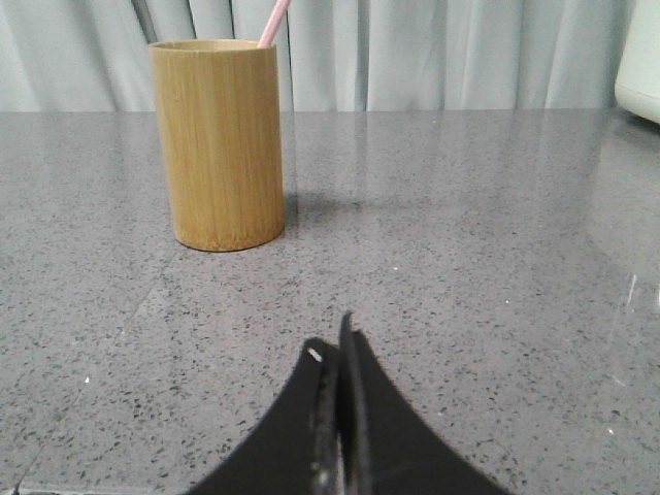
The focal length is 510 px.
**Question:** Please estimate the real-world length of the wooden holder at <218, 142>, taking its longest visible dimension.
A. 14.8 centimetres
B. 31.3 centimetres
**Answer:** A

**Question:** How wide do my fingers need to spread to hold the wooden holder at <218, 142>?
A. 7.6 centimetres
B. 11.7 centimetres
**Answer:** A

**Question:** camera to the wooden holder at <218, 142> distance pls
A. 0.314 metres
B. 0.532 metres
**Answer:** A

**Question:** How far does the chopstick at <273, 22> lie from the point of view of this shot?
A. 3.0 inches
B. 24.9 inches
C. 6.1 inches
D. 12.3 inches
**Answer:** D

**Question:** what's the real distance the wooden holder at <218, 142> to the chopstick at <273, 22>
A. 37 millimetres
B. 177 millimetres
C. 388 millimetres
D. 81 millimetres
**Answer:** D

